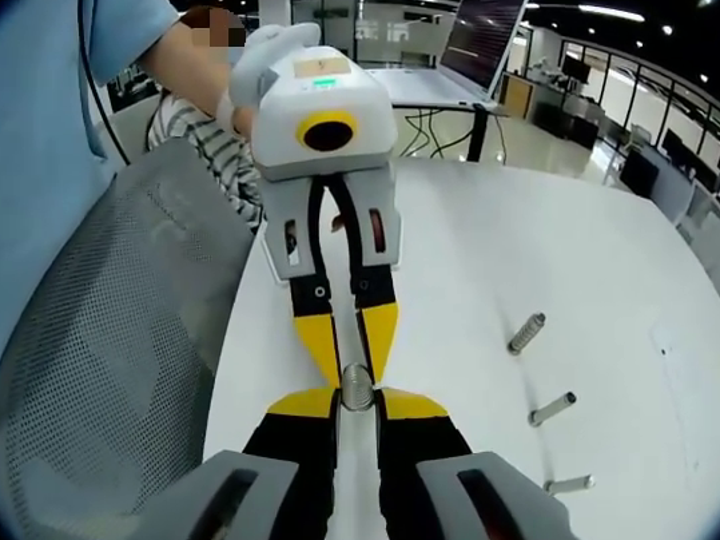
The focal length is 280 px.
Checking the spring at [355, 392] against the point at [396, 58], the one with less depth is the spring at [355, 392].
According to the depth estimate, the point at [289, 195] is 14.9 cm from the camera.
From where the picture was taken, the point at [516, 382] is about 22.5 cm away.
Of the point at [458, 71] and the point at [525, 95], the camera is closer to the point at [458, 71].
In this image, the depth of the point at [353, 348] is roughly 25.4 cm.
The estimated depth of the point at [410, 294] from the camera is 29.8 cm.
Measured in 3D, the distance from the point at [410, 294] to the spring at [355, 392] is 18.2 cm.
